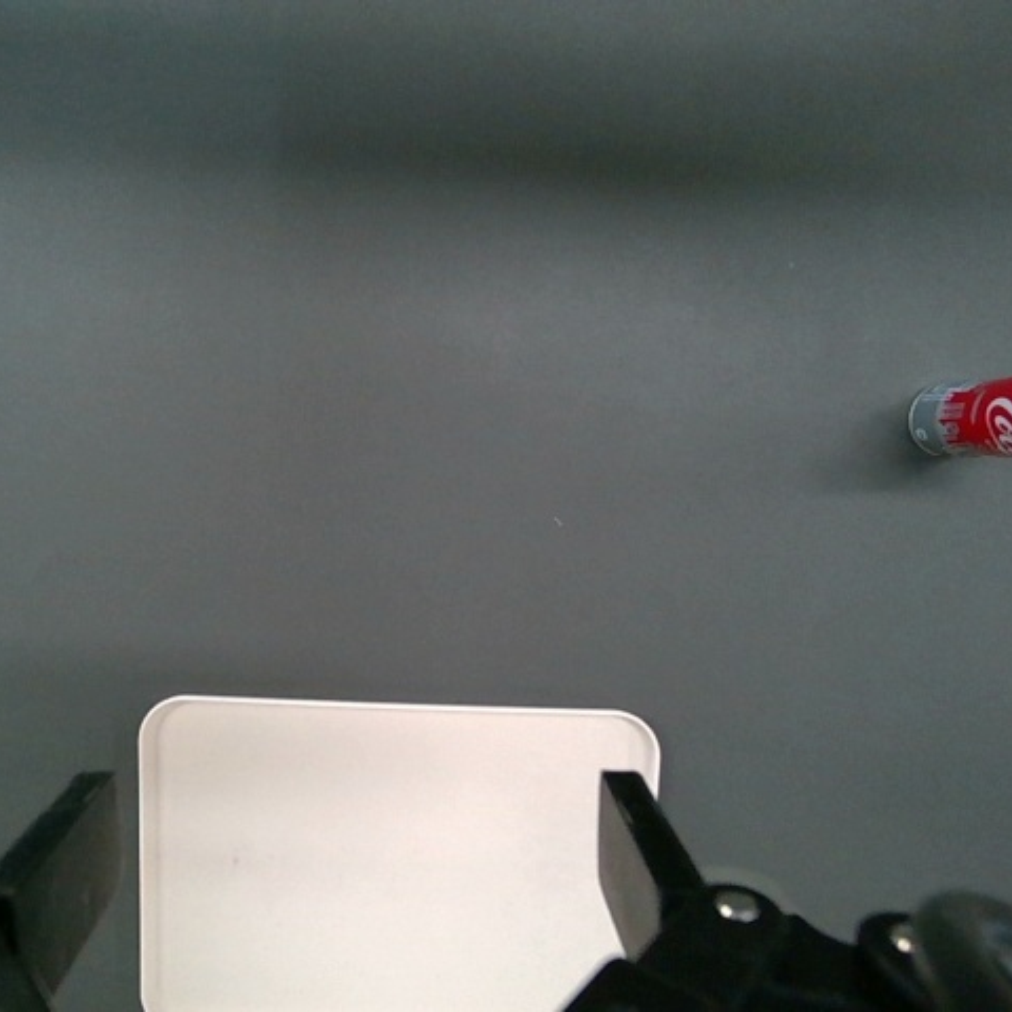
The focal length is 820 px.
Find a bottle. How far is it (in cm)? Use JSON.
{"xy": [991, 414], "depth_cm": 49.3}
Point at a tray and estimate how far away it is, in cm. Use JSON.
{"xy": [397, 844], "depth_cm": 59.9}
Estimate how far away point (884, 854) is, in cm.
60.1
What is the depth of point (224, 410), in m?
0.574
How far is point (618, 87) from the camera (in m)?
0.551
